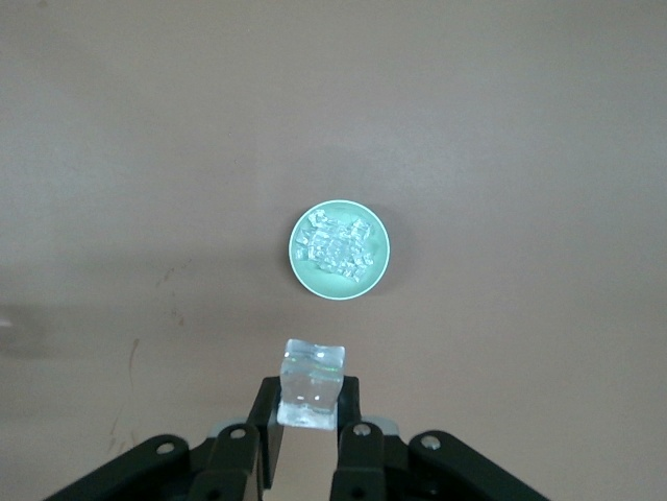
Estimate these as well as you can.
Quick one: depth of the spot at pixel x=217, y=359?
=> roughly 0.613 m
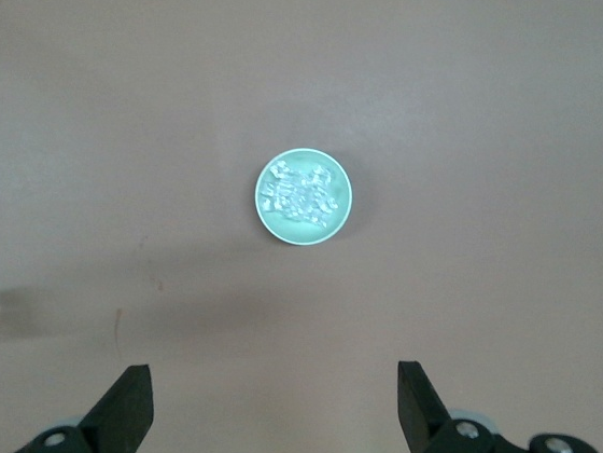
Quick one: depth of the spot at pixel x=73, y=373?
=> roughly 0.665 m
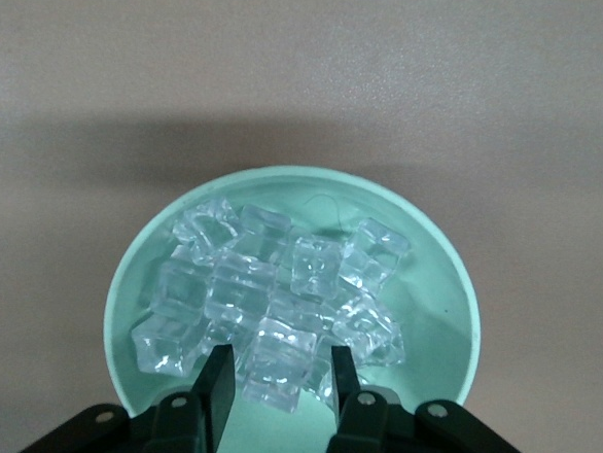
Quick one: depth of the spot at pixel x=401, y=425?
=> roughly 0.110 m
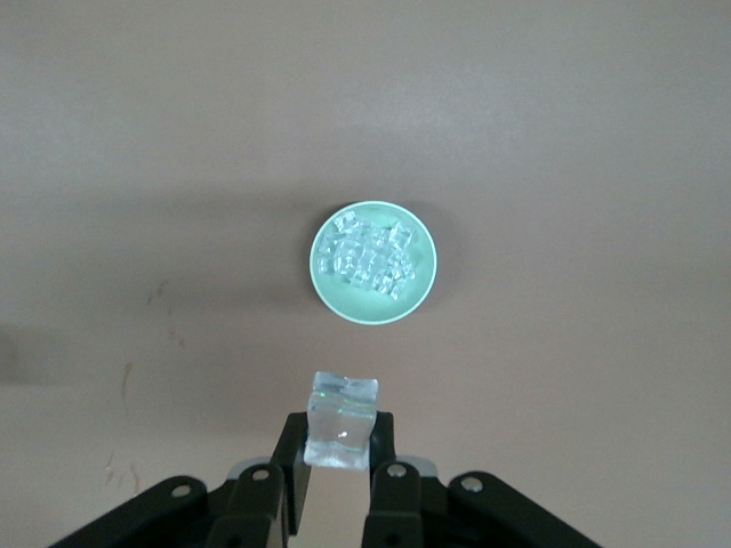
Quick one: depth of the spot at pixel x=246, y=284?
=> roughly 0.527 m
